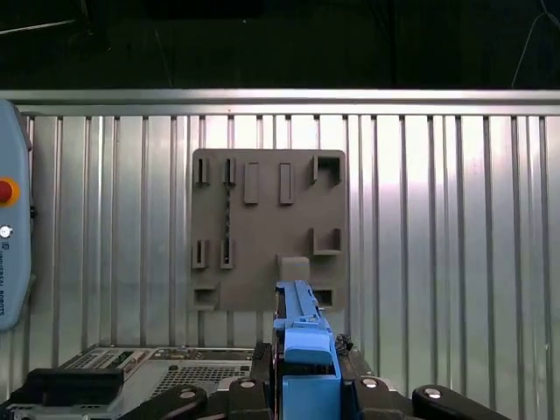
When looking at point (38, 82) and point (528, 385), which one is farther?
point (38, 82)

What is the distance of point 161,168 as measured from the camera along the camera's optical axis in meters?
0.472

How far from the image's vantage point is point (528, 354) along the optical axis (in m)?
0.468

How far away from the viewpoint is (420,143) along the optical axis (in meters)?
0.477

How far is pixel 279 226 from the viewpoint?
46.3cm

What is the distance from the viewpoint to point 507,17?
1.344m

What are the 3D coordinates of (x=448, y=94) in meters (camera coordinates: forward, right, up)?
(0.477, 0.234, 0.165)

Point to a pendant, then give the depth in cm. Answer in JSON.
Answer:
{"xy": [10, 220], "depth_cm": 42.7}

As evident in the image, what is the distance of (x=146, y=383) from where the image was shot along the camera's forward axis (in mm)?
352

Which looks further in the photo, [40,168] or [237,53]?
[237,53]

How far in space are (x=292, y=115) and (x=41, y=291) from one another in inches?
16.51

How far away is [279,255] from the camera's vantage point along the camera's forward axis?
18.09 inches

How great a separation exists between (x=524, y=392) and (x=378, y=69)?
115.0 centimetres

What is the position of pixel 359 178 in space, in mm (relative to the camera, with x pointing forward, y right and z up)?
(476, 109, 48)

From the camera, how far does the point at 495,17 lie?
4.400 ft

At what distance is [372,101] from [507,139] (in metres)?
0.197

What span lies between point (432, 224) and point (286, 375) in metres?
0.409

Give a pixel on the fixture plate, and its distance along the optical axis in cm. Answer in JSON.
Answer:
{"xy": [267, 227], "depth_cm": 46.3}

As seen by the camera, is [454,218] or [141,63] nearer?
[454,218]
